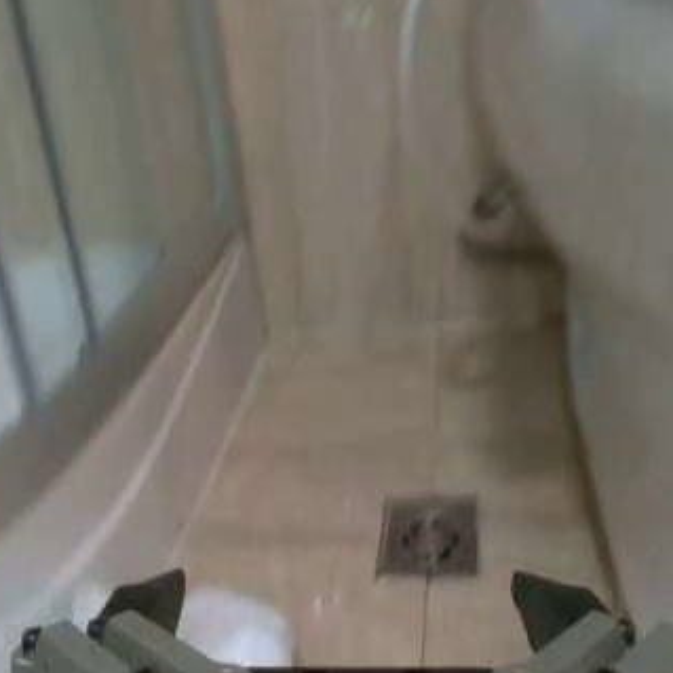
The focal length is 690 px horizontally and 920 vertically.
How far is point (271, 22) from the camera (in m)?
0.882
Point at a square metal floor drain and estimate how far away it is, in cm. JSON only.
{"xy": [427, 539], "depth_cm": 68.6}
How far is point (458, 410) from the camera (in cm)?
84.4
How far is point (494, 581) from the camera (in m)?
0.632
